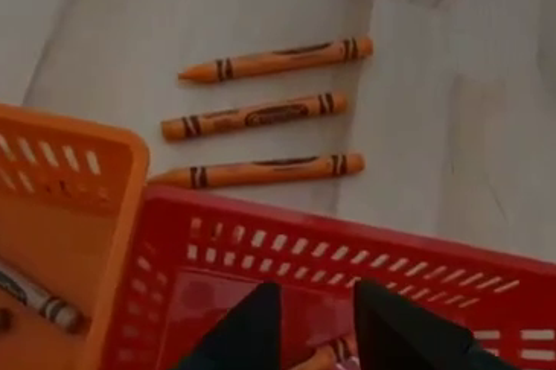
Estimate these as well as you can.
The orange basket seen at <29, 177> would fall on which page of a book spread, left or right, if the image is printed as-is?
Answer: left
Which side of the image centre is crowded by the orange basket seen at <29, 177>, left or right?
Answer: left
